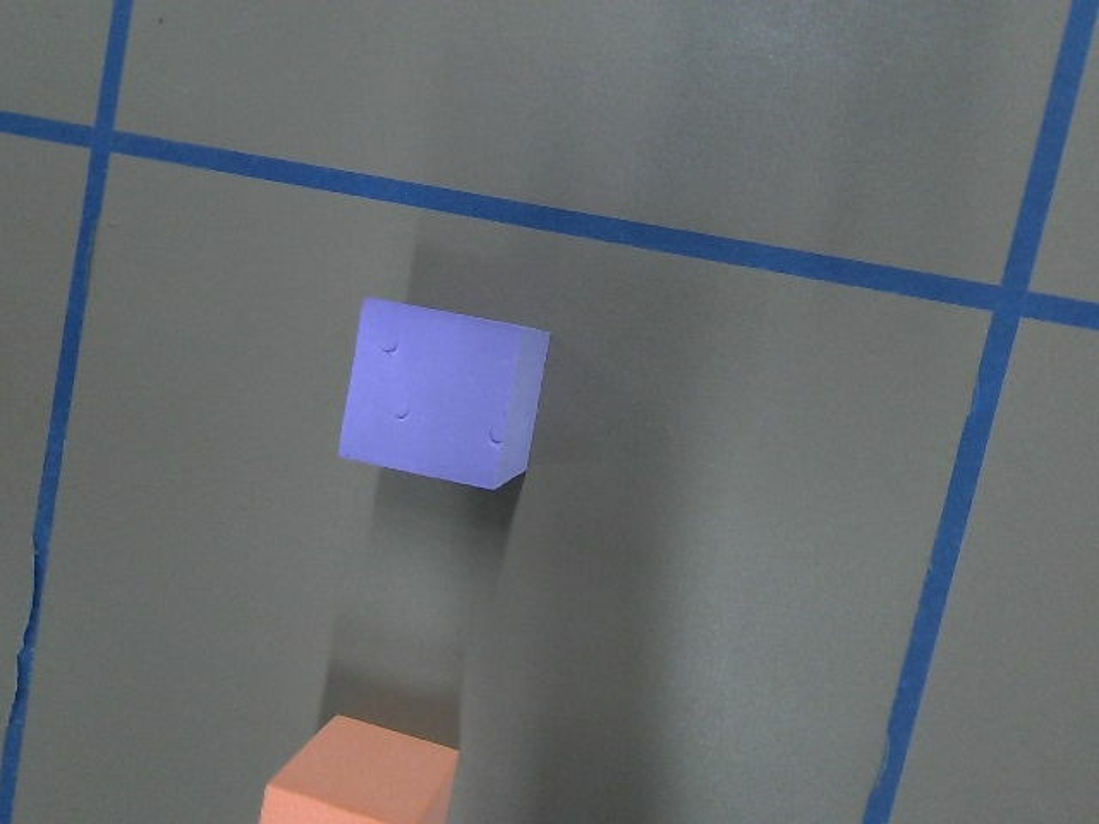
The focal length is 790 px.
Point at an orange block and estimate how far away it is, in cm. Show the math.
Position in the image: (361, 773)
Endpoints: (282, 769), (455, 769)
Size in the image = 455 - 282 = 173 px
Actual size: about 7.2 cm
Distance from the camera = focal length * actual size / size in the image = 790 * 7.2 / 173 = 32.9 cm
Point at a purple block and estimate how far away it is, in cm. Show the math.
Position in the image: (443, 387)
Endpoints: (350, 378), (534, 412)
Size in the image = sqrt((534 - 350)^2 + (412 - 378)^2) = 187 px
Actual size: about 7.3 cm
Distance from the camera = focal length * actual size / size in the image = 790 * 7.3 / 187 = 30.8 cm
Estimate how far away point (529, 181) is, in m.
0.335
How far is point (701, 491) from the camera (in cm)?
33.0
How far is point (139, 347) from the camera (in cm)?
37.1
